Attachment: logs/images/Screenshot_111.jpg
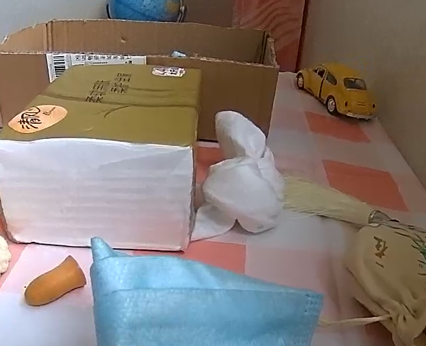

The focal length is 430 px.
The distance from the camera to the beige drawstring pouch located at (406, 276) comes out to 175 mm.
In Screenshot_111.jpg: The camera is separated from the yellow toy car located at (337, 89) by 421 mm.
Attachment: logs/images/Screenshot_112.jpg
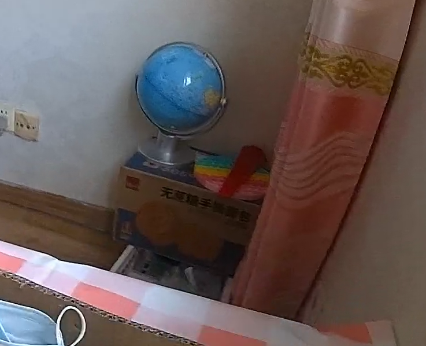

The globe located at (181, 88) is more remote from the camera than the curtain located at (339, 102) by 263 mm.
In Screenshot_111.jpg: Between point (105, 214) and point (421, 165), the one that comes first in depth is point (105, 214).
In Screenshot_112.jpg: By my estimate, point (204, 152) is 1133 mm from the camera.
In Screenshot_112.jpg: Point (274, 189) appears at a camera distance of 759 mm.
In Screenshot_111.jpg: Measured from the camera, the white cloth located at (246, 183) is 219 mm away.
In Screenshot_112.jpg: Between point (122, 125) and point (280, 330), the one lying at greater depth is point (122, 125).
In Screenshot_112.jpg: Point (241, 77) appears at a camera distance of 1094 mm.
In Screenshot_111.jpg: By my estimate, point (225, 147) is 258 mm from the camera.
